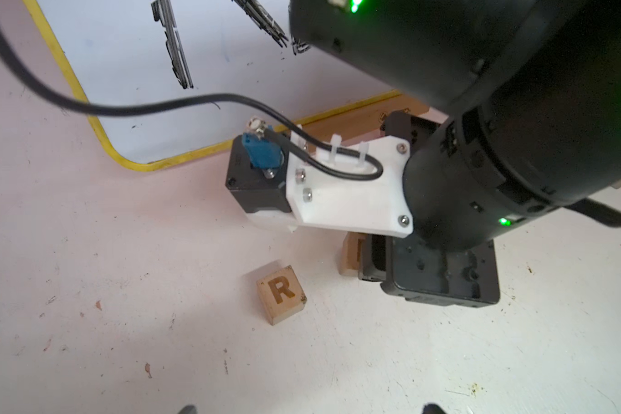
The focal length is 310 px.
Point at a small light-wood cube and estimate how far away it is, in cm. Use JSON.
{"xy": [279, 290], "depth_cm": 23.0}
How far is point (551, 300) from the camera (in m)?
0.290
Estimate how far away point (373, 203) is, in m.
0.159
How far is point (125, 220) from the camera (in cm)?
26.6
